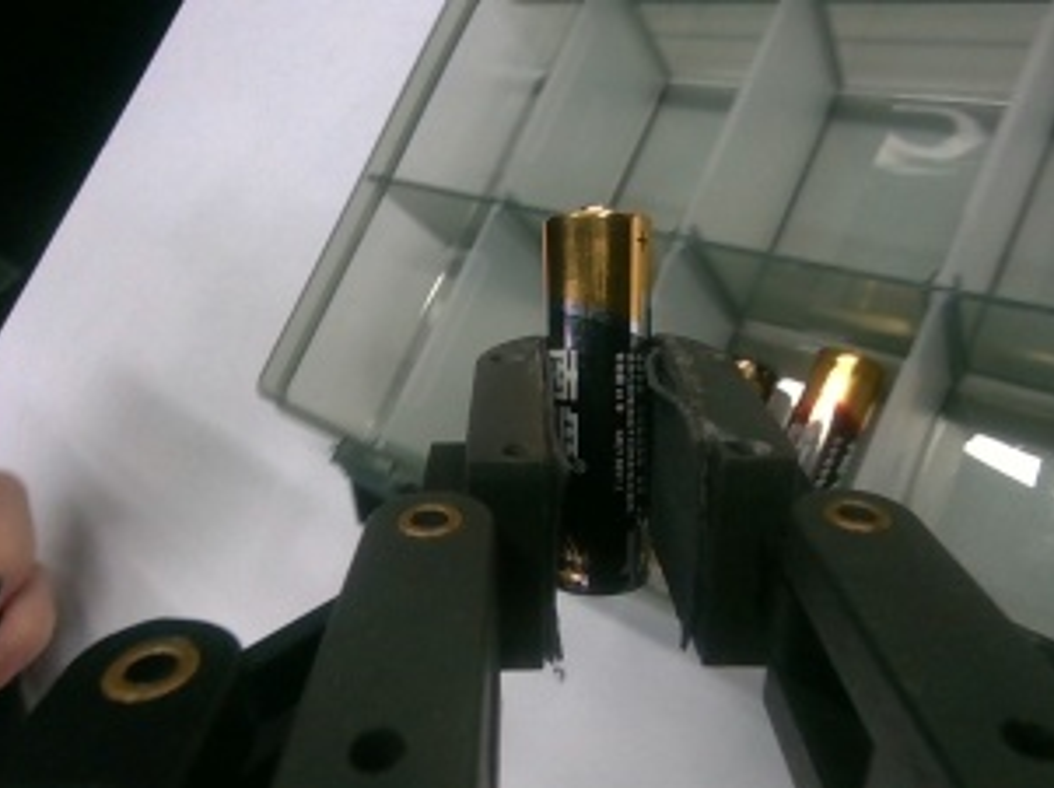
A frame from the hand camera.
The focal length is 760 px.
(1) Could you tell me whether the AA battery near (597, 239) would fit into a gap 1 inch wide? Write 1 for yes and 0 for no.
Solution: 1
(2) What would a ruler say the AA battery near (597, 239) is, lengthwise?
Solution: 1.7 inches
